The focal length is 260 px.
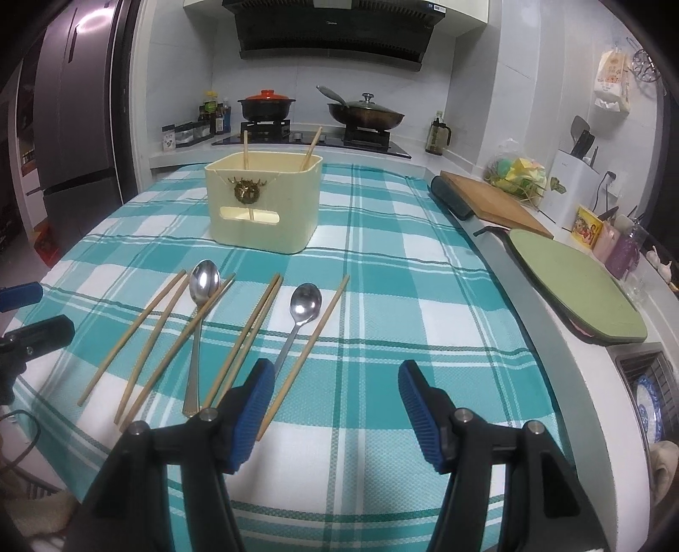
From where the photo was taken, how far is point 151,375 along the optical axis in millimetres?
196

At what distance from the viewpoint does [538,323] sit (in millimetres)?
255

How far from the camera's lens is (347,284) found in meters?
0.333

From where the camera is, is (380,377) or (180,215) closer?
(380,377)

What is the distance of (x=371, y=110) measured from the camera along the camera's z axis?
30.27 inches

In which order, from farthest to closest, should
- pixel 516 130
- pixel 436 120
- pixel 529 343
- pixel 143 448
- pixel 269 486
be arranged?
pixel 436 120
pixel 516 130
pixel 529 343
pixel 269 486
pixel 143 448

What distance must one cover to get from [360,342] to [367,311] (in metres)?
0.048

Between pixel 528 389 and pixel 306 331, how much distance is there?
10.35 inches

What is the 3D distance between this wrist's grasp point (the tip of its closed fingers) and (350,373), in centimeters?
11.3

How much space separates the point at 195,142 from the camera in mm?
839

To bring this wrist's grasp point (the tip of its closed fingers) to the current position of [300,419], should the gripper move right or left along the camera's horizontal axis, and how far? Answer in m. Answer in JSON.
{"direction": "left", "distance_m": 0.029}

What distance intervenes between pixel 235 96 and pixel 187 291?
4.261 ft

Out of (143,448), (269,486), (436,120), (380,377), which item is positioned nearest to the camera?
(143,448)

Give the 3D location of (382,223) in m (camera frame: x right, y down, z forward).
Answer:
(0.089, -0.134, 0.477)

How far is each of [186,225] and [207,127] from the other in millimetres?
877

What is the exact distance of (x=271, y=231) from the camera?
34.9 centimetres

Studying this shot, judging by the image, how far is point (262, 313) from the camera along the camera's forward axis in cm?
27.8

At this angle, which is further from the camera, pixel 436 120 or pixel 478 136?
pixel 436 120

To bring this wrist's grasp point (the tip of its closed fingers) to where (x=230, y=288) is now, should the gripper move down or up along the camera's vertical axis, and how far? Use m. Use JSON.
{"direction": "up", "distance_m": 0.044}

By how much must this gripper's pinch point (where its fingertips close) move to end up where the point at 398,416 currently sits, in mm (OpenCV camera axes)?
(53, 70, 75)

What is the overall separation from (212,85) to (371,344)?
1.513 meters

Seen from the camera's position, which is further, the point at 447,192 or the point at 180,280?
the point at 447,192

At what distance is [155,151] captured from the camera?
721 millimetres

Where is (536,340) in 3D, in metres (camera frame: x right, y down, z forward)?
(0.256, 0.060, 0.255)

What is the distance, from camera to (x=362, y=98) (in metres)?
1.028

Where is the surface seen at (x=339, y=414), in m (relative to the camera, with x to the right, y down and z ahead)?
(0.004, 0.101, 0.202)

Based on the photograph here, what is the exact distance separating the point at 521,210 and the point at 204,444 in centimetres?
71.6
